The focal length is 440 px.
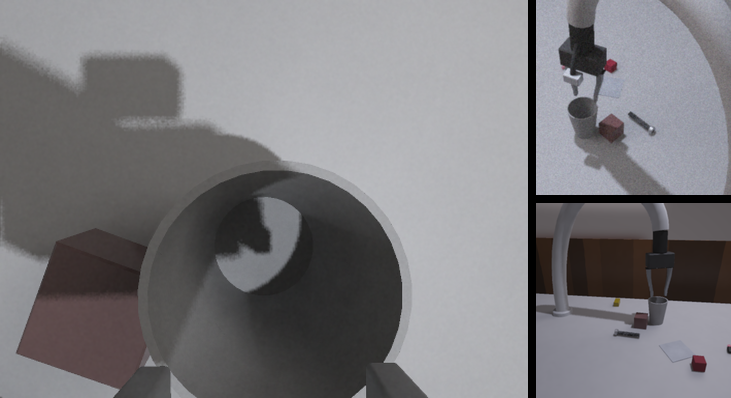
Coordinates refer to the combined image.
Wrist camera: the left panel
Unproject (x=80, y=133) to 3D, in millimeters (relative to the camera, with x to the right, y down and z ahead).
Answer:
(-100, -35, 239)

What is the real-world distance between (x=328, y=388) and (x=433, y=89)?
172 mm

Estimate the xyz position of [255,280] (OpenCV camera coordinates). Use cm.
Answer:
(-0.5, 4.4, 24.2)

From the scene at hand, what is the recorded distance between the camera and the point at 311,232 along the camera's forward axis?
0.794 feet

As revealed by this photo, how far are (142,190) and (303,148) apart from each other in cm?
9.1

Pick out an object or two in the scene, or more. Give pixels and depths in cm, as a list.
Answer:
- cup (275,286): 24.3 cm
- block (89,309): 19.1 cm

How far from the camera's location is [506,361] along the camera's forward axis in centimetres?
25.4

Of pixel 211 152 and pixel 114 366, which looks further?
pixel 211 152

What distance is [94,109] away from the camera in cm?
23.8

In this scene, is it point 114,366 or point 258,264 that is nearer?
point 114,366

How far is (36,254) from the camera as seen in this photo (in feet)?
0.791

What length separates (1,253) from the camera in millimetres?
240

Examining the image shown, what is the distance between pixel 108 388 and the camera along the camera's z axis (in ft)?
0.807

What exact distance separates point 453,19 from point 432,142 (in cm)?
6.8

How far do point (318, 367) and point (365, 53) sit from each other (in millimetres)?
166

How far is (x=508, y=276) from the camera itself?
0.251 m

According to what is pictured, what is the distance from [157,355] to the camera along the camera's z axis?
13.7 centimetres

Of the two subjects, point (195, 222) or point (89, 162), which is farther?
point (89, 162)
